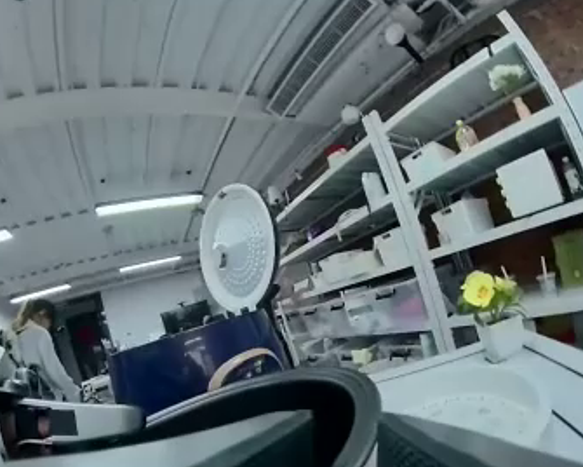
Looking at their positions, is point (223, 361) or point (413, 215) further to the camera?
point (413, 215)

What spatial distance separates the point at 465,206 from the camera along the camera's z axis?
4.169 feet

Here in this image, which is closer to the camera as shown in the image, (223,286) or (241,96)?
(223,286)

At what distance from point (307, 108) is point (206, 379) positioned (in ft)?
7.821

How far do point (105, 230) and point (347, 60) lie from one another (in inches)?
156.19

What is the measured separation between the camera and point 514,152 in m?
1.134

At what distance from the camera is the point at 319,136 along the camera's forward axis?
2861 mm

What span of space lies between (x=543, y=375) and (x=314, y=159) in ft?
10.164

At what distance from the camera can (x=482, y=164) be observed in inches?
49.82

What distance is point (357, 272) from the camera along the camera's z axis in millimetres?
1836

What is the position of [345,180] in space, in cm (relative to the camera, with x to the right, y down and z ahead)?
(43.8, -45.0, 219.1)

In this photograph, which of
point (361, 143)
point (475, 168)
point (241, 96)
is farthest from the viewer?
point (241, 96)

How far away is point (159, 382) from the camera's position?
0.941 ft

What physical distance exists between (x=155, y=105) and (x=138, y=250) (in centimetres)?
337.2

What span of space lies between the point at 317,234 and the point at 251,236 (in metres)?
2.004

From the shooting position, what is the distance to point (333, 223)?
9.312 ft

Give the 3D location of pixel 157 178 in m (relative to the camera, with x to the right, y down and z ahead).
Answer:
(-1.628, -0.692, 3.199)

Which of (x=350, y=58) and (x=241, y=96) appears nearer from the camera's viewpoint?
(x=350, y=58)

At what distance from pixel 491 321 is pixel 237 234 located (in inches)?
20.73

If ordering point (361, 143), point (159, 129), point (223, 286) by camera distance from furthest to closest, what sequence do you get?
point (159, 129)
point (361, 143)
point (223, 286)

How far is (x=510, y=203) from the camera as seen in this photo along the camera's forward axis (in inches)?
39.03

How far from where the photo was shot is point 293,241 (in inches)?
112.84

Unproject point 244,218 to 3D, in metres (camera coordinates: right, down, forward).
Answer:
(-0.097, -0.031, 0.559)
